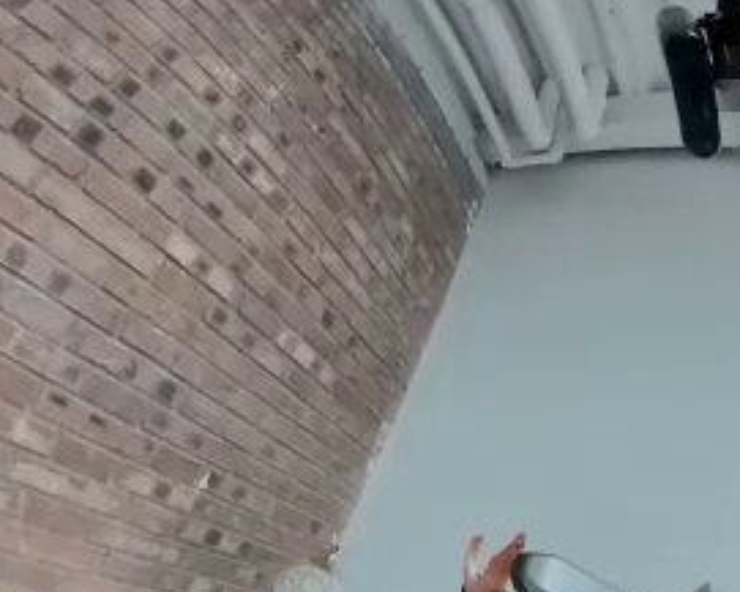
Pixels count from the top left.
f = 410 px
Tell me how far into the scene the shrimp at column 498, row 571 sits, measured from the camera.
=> 185 mm
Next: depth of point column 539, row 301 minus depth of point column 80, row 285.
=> 795 mm
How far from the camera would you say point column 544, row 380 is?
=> 1184 mm
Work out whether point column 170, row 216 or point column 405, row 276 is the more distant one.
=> Point column 405, row 276
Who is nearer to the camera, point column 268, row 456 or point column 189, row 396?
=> Point column 189, row 396
